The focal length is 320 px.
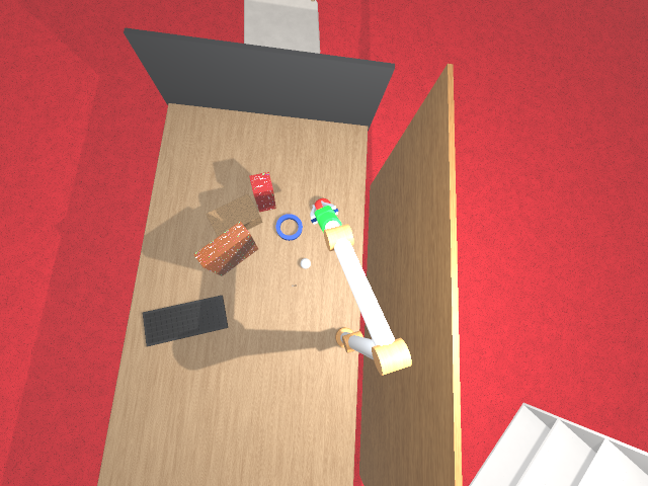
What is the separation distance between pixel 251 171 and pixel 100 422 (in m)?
1.66

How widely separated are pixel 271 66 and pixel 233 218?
1.885 feet

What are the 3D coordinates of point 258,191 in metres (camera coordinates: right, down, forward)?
(-0.233, -0.182, 1.147)

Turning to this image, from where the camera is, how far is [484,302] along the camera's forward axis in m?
2.15

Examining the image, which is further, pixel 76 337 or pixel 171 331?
pixel 76 337

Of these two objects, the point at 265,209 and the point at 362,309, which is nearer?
the point at 362,309

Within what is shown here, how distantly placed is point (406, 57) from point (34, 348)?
123.42 inches

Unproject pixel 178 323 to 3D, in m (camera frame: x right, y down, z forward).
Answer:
(-0.554, 0.307, 1.226)

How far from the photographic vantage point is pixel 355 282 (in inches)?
29.55

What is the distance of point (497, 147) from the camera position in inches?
94.59

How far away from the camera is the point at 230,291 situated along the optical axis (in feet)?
4.21

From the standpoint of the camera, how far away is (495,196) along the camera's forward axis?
231.8 cm

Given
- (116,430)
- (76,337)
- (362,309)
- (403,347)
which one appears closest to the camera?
(403,347)

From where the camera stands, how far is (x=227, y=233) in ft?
3.44

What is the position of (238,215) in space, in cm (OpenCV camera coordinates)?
(-33.5, -10.9, 125.9)

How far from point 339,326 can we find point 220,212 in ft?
2.15

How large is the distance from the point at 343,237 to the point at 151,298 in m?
0.87

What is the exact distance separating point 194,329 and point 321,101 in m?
1.04

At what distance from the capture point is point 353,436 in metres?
1.22

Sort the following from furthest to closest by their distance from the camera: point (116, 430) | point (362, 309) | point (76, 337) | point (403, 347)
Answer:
point (76, 337), point (116, 430), point (362, 309), point (403, 347)

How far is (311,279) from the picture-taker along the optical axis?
1325mm

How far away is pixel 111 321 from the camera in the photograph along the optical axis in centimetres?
190.4
